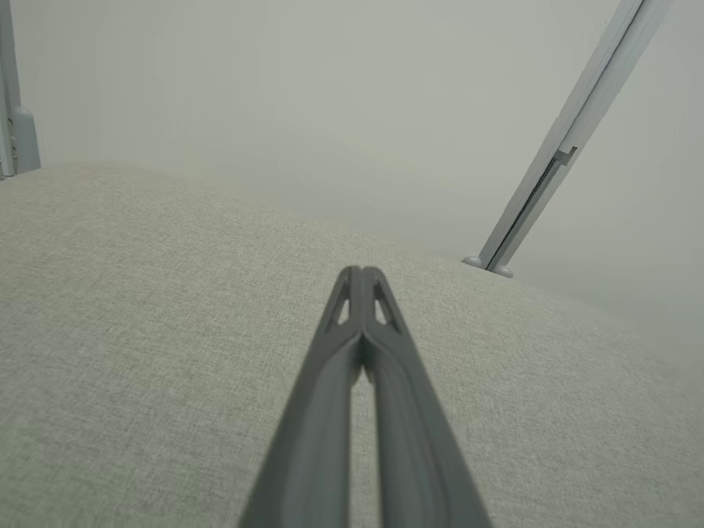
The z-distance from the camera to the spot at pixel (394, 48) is 56.3 cm.
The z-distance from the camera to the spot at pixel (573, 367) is 30.4 cm.
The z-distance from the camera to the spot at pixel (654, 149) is 57.4 cm.
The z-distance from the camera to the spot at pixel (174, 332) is 23.2 cm.
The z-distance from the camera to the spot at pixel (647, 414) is 28.0 cm.
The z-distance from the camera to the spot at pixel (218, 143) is 69.4 cm.
